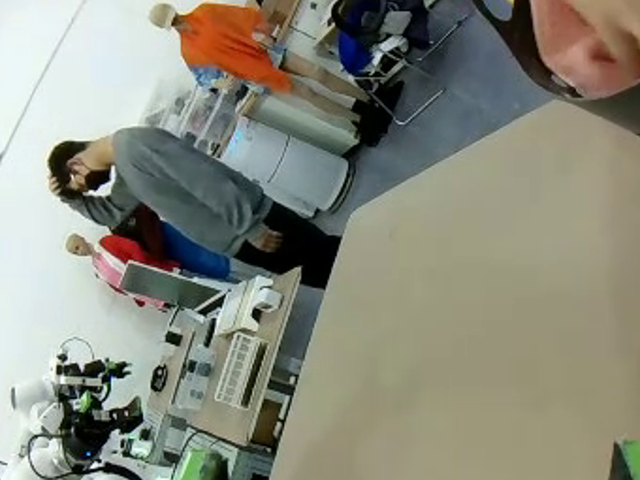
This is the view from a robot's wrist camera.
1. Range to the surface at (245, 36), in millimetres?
Roughly 3875 mm
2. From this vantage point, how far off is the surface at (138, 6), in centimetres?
Roughly 444.0 cm
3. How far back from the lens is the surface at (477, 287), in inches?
Roughly 31.6 in
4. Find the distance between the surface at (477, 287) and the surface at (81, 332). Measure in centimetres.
Roughly 355.8 cm
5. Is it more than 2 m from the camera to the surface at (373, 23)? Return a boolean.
True
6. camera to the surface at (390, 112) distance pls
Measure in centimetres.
Roughly 425.5 cm
